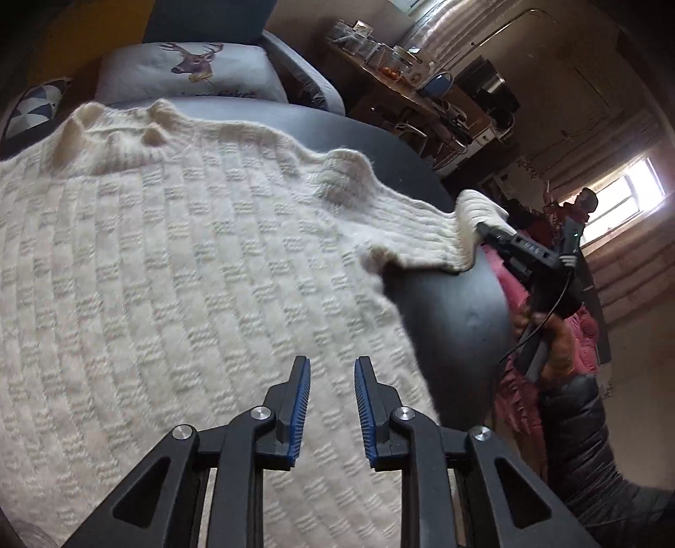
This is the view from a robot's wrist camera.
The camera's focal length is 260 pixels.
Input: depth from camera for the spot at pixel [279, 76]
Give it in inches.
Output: Estimated at 20.5 in.
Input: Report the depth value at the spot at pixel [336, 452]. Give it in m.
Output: Maybe 0.157 m.
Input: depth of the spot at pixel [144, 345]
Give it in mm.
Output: Approximately 121 mm.
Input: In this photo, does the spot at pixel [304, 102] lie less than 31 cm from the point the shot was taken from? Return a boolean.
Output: False
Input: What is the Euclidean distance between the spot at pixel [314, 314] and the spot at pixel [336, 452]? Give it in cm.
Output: ~10.4 cm
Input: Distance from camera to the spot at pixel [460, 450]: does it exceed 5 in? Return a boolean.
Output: False
